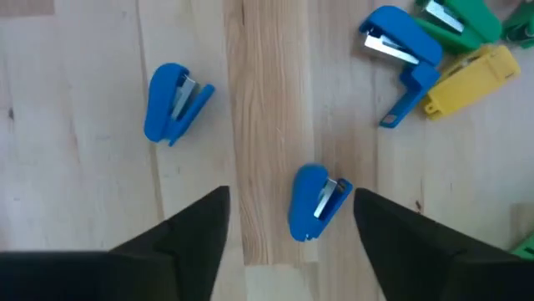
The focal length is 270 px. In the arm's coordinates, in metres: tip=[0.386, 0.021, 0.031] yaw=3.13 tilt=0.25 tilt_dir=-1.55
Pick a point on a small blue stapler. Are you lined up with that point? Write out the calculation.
Small blue stapler: pixel (315, 201)
Where the gripper would land: (286, 176)
Gap right in the image ~ 0.015 m
Gap up in the image ~ -0.011 m
Image right, in the arm's axes = (cos(yaw), sin(yaw)) = (cos(3.13), sin(3.13)) = (-1.000, 0.012)
Image up, in the arm's axes = (-sin(yaw), cos(yaw)) = (-0.012, -1.000)
Move = gap right * image right + gap up * image up = 0.015 * (-1.000, 0.012) + (-0.011) * (-0.012, -1.000) = (-0.015, 0.011) m
New position = tip + move = (0.386, 0.021) + (-0.015, 0.011) = (0.371, 0.032) m
Length of the move = sqrt((-0.015)**2 + 0.011**2) = 0.019 m
Lined up (within 0.02 m)? 0.019 < 0.02, so yes
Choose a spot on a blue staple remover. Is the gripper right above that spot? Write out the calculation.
Blue staple remover: pixel (400, 51)
Where the gripper would land: (286, 176)
Gap right in the image ~ 0.053 m
Gap up in the image ~ 0.064 m
Image right, in the arm's axes = (cos(yaw), sin(yaw)) = (cos(3.13), sin(3.13)) = (-1.000, 0.012)
Image up, in the arm's axes = (-sin(yaw), cos(yaw)) = (-0.012, -1.000)
Move = gap right * image right + gap up * image up = 0.053 * (-1.000, 0.012) + 0.064 * (-0.012, -1.000) = (-0.054, -0.063) m
New position = tip + move = (0.386, 0.021) + (-0.054, -0.063) = (0.332, -0.042) m
Length of the move = sqrt((-0.054)**2 + (-0.063)**2) = 0.083 m
Lined up (within 0.02 m)? 0.083 >= 0.02, so no
